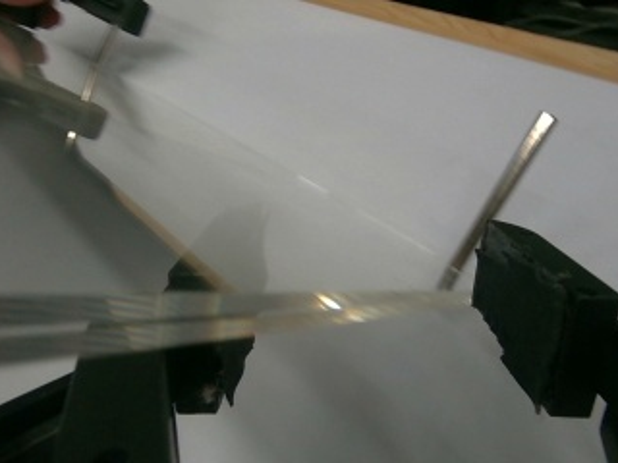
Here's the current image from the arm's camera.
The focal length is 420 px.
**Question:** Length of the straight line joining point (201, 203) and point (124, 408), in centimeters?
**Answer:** 17.4 centimeters.

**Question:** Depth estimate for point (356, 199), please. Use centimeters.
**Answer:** 20.8 centimeters.

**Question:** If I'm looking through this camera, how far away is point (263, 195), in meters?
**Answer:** 0.217 meters.

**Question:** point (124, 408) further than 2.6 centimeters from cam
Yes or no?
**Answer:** Yes.

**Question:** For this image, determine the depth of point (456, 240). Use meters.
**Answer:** 0.182 meters.

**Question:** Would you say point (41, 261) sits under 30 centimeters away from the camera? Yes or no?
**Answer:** Yes.

